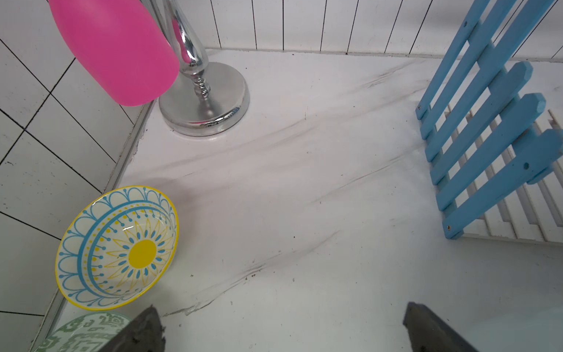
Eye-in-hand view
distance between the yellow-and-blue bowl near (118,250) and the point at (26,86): 7.8 inches
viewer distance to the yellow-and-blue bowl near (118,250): 11.6 inches
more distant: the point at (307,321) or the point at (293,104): the point at (293,104)
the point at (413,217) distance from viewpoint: 12.6 inches
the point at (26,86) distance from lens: 10.6 inches
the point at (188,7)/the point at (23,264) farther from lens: the point at (188,7)
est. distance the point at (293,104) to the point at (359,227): 8.5 inches
